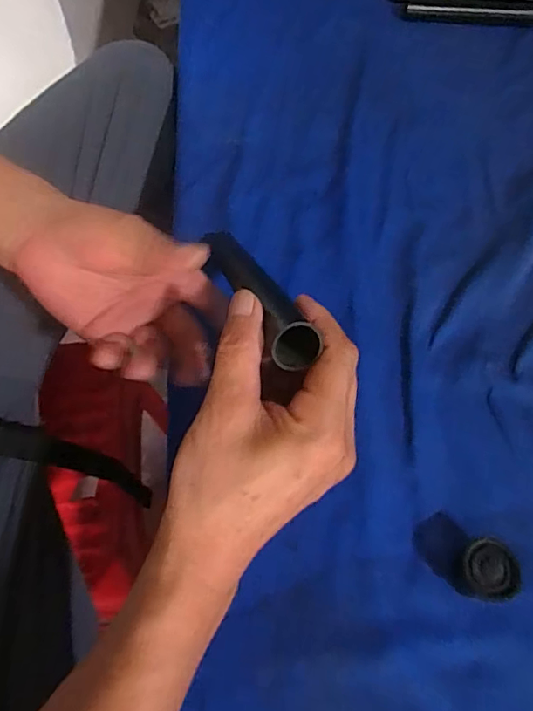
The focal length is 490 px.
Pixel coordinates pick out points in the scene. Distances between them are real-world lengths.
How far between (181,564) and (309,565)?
129mm

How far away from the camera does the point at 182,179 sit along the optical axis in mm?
453

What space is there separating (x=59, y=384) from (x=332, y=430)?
452 millimetres

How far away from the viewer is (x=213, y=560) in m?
0.225

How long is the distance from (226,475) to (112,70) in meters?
0.487

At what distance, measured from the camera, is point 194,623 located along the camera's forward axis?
0.223m

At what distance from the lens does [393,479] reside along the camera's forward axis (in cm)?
35.4

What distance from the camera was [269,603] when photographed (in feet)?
1.039

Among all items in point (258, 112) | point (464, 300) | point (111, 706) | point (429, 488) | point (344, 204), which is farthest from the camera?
point (258, 112)

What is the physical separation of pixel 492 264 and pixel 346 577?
294 mm

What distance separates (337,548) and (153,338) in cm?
18.5

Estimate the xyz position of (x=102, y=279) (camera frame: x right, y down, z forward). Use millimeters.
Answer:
(-109, -51, 327)

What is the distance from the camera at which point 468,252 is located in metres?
0.437

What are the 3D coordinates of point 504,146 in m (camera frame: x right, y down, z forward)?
(0.257, -0.226, 0.499)

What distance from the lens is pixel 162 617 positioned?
0.221m

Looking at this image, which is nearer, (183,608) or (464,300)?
(183,608)

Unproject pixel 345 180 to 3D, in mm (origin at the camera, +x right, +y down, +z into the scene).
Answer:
(79, -175, 470)

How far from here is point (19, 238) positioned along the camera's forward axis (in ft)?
1.019

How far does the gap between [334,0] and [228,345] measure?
60.9 centimetres

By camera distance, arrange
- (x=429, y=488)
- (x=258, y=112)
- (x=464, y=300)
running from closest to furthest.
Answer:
(x=429, y=488)
(x=464, y=300)
(x=258, y=112)

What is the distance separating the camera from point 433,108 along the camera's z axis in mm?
522

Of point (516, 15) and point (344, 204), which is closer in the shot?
point (344, 204)

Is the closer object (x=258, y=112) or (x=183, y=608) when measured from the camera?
(x=183, y=608)
